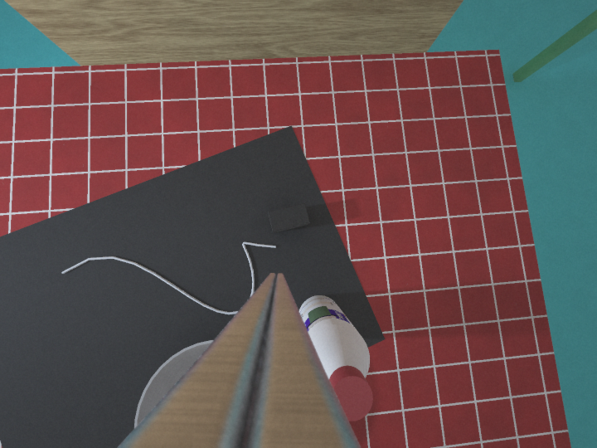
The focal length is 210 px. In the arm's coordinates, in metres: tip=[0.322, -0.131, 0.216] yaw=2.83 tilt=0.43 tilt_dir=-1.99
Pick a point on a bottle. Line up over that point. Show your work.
Bottle: pixel (340, 354)
Where the gripper would land: (286, 256)
Error right in the image ≈ 0.050 m
Error up in the image ≈ -0.072 m
Image right, in the arm's axes = (cos(yaw), sin(yaw)) = (cos(2.83), sin(2.83)) = (-0.952, 0.307)
Image up, in the arm's axes = (-sin(yaw), cos(yaw)) = (-0.307, -0.952)
Move = error right × image right + error up × image up = 0.050 × (-0.952, 0.307) + (-0.072) × (-0.307, -0.952) = (-0.025, 0.084) m
Goal = tip + move = (0.322, -0.131) + (-0.025, 0.084) = (0.297, -0.047) m
Distance to move = √((-0.025)² + 0.084²) = 0.088 m
Lined up before the move (within 0.02 m)? 0.088 ≥ 0.02, so no
